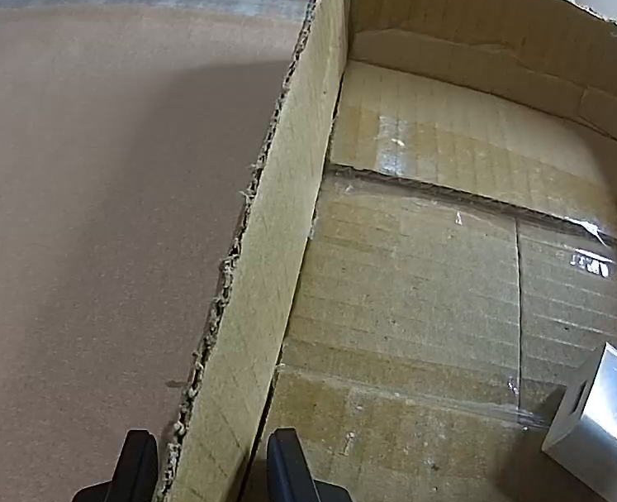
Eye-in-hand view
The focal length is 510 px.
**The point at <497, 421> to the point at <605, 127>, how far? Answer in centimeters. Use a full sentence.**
Taking depth into account, the point at <497, 421> and the point at <605, 127> are 17.6 cm apart.

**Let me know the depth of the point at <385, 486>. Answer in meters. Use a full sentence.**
Relative to the camera, the point at <385, 486> sits at a depth of 0.124 m.

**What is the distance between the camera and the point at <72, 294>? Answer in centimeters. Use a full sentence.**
The point at <72, 294> is at a depth of 15.4 cm.

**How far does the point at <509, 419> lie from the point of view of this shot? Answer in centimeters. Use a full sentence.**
Along the camera's viewing axis, the point at <509, 419> is 14.0 cm out.

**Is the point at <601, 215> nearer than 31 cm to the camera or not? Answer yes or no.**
yes

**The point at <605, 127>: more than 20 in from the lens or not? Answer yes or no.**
no

